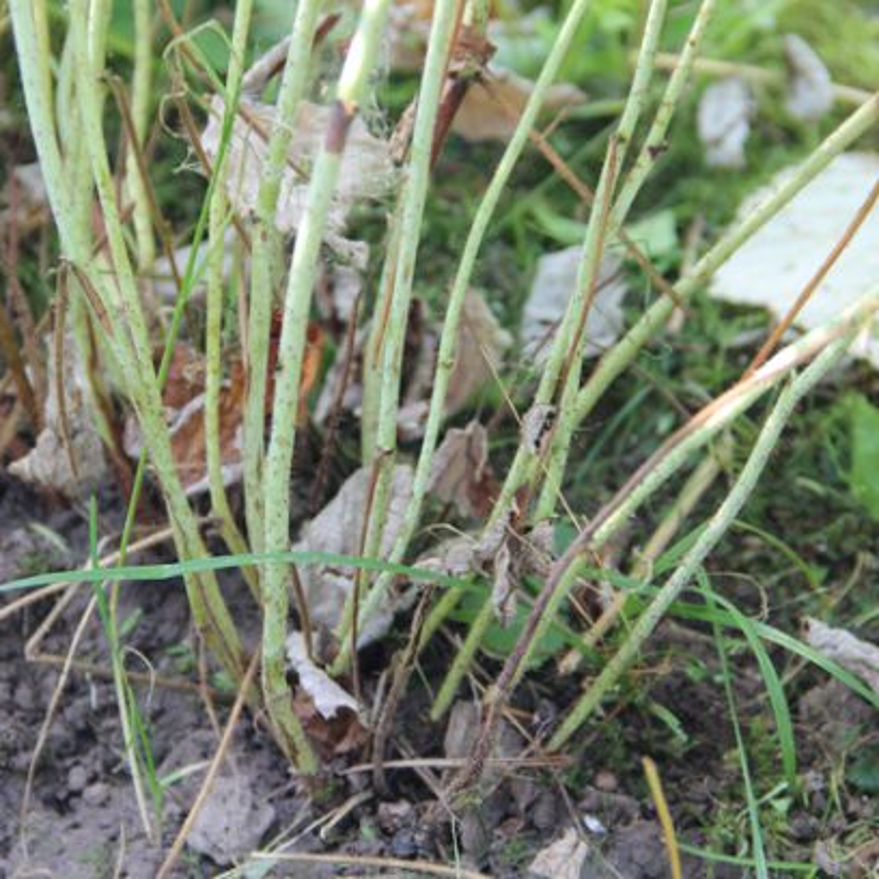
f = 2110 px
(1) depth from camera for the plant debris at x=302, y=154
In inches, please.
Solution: 27.4 inches.
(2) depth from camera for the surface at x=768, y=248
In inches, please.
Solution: 32.2 inches.
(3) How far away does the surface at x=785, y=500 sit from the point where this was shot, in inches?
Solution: 31.7 inches.
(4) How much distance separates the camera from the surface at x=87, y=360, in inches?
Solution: 29.2 inches.
